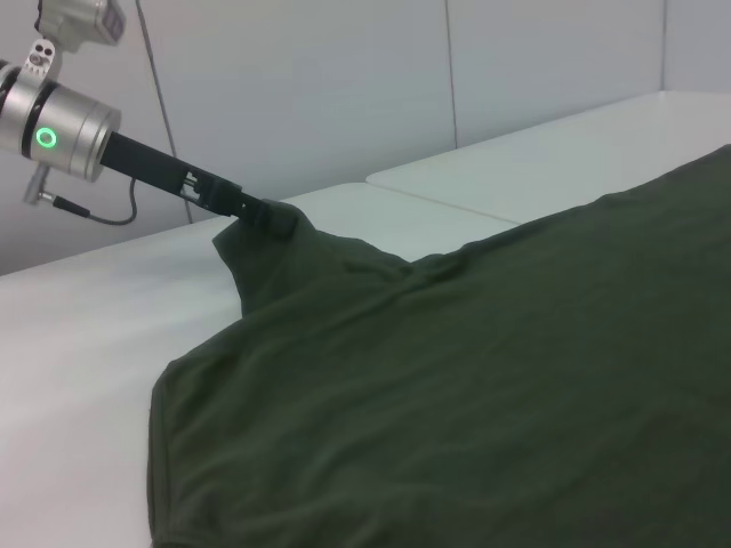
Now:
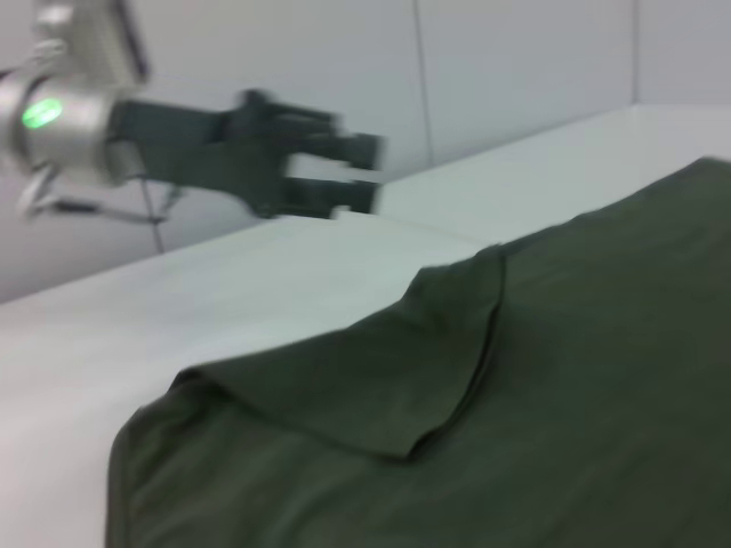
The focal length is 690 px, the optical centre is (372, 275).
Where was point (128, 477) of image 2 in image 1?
[167, 422]
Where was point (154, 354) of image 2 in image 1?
[187, 315]
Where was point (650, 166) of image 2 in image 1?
[674, 152]
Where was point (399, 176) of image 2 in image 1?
[423, 156]
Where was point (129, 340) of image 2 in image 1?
[163, 302]
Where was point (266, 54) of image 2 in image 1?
[298, 31]
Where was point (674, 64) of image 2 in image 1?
[702, 53]
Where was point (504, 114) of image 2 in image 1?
[530, 98]
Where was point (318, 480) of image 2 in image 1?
[345, 429]
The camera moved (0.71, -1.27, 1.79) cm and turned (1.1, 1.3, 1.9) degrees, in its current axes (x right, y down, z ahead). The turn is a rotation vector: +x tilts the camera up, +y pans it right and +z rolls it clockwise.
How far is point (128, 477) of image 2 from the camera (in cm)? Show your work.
In image 1: (167, 422)
Lens distortion: small
Corrected for the turn = (167, 422) rotated by (-1.1, -1.3, -1.9) degrees = (154, 444)
Parallax in y = 444 − 477 = -33 px
Pixels from centre = 444 − 275 = 169 px
Depth = (focal length × move down − pixels from centre × move ahead) / parallax = (690 × (-1.27) − 169 × 1.79) / (-33) = (-876.3 − 302.51) / (-33) = -1178.81 / (-33) = 35.7 cm
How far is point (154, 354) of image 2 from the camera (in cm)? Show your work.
In image 1: (187, 315)
Lens distortion: small
Corrected for the turn = (187, 315) rotated by (-1.1, -1.3, -1.9) degrees = (172, 335)
Parallax in y = 335 − 354 = -19 px
Pixels from centre = 335 − 275 = 60 px
Depth = (focal length × move down − pixels from centre × move ahead) / parallax = (690 × (-1.27) − 60 × 1.79) / (-19) = (-876.3 − 107.4) / (-19) = -983.7 / (-19) = 51.8 cm
